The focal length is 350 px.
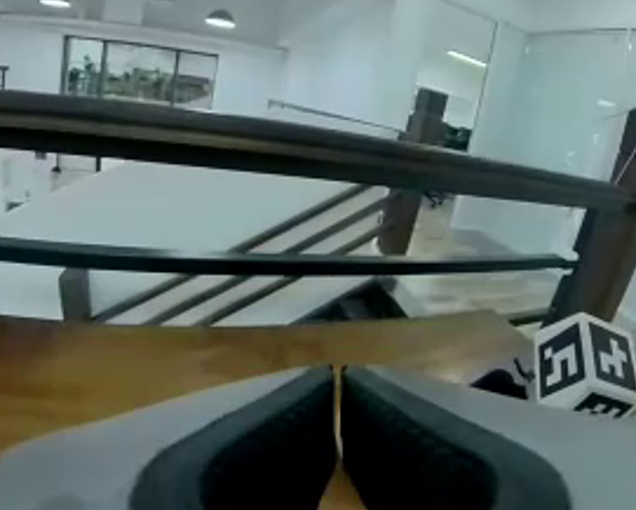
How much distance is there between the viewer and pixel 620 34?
6.894 feet

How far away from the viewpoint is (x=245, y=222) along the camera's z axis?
2.02m

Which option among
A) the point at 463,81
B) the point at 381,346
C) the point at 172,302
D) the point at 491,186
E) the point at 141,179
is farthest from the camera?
the point at 463,81

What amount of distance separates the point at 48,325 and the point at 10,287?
200.9cm

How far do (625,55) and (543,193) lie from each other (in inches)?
116.23

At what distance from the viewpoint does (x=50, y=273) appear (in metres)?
1.83

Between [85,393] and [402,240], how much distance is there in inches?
88.01

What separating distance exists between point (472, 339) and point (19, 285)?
92.95 inches

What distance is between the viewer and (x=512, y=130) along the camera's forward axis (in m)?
3.41

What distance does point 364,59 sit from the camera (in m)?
3.18

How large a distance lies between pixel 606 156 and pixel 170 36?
20.662 feet

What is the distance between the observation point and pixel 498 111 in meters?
3.33

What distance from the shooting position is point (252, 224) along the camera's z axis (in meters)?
2.03

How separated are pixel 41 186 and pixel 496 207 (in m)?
7.70

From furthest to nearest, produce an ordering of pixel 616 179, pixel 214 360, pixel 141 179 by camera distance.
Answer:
pixel 141 179 > pixel 616 179 > pixel 214 360

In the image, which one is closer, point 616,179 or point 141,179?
point 616,179

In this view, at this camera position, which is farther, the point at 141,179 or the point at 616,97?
the point at 616,97

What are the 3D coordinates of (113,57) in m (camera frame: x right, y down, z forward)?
(-3.542, -3.234, 4.981)

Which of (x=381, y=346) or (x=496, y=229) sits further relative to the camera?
(x=496, y=229)

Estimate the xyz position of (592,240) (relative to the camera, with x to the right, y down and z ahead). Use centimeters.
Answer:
(79.6, -1.5, 88.1)

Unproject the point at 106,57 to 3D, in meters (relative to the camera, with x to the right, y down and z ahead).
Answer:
(-3.660, -3.223, 4.942)

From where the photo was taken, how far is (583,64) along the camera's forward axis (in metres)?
2.52

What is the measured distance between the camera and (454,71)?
333.2 centimetres
